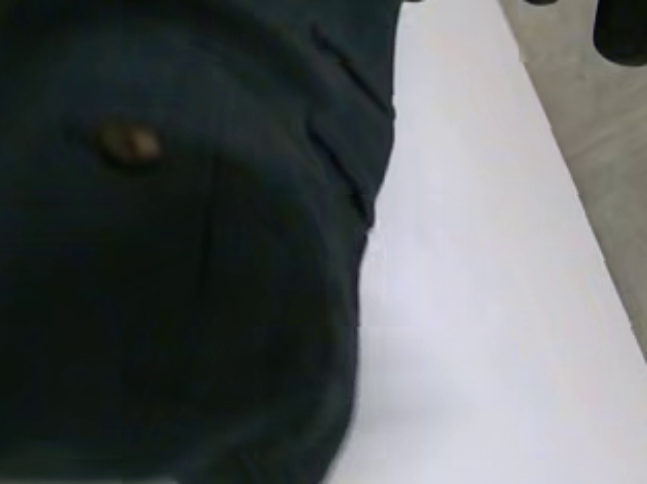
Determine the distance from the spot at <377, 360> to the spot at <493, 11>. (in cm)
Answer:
44.3 cm
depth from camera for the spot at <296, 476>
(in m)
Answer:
0.261 m
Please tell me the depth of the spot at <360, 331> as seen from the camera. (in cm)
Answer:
32.8 cm
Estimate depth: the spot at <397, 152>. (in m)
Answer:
0.422 m
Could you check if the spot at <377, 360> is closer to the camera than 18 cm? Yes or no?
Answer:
no
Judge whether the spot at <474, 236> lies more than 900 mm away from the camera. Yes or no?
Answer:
no
